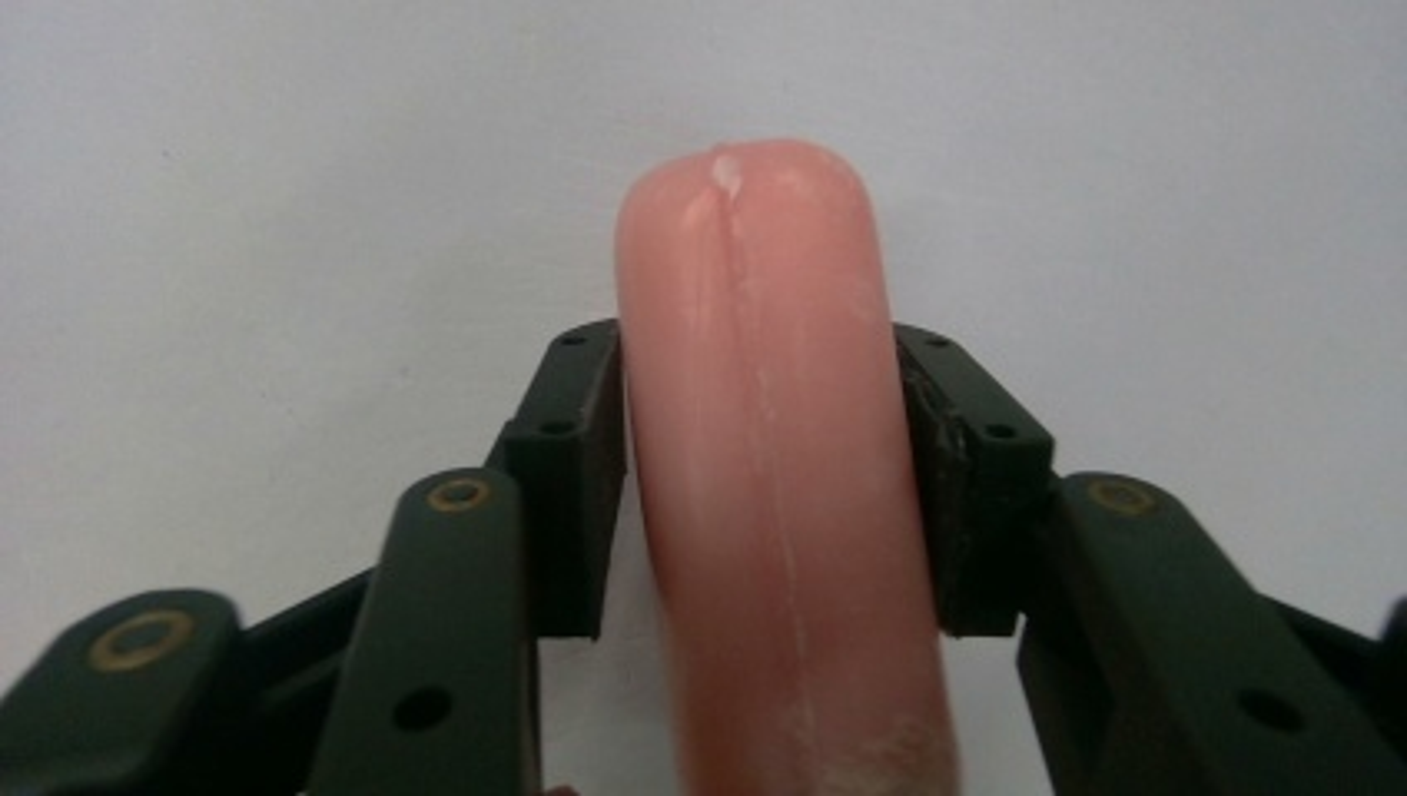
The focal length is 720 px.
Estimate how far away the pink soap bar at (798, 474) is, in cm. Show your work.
Physical size ≈ 3.0 cm
Edges: (645, 496), (908, 459)
Size in pixels = √((908 - 645)² + (496 - 459)²) = 266 px
Distance = focal length × physical size / size in pixels = 720 × 3.0 / 266 = 8.1 cm
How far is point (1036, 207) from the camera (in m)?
0.137
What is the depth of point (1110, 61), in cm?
14.1
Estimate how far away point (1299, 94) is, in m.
0.144
